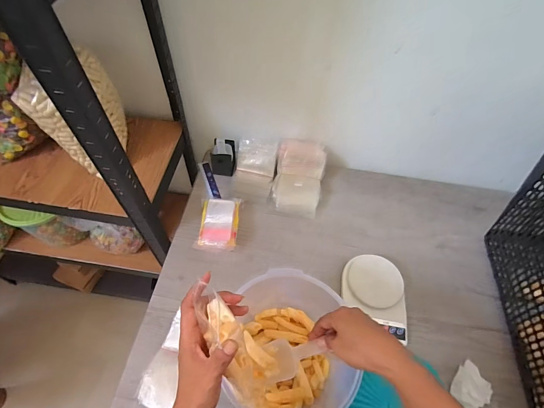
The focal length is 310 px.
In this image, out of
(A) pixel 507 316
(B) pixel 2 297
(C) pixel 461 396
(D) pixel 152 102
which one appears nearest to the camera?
(C) pixel 461 396

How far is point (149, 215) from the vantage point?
65.3 cm

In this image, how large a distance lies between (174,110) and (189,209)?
0.812 ft

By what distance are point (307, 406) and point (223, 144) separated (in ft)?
1.785

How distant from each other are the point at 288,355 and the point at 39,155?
724 mm

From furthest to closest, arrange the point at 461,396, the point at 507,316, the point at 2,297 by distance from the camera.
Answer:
the point at 2,297 > the point at 507,316 > the point at 461,396

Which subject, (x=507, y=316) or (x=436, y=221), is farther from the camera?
(x=436, y=221)

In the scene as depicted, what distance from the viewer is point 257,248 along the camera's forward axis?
2.315ft

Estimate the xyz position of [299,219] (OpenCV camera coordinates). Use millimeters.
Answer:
(64, 38, 743)

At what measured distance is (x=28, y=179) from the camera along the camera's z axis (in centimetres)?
67.6

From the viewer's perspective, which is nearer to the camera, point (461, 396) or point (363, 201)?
point (461, 396)

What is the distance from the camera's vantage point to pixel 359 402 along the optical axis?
555 mm

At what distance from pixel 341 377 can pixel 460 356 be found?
256mm

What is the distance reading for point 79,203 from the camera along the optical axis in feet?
2.136

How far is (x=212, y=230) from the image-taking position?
680 mm

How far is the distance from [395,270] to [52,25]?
0.691 m

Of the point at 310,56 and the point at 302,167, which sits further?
the point at 302,167

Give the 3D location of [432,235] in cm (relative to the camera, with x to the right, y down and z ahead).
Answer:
(38.4, 7.6, 75.1)

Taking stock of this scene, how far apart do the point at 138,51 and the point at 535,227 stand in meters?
0.879

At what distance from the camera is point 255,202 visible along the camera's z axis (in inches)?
30.26

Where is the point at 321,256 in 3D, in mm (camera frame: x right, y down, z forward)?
(112, 121, 710)

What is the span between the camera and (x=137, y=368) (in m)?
0.578

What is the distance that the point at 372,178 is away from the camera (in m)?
0.847
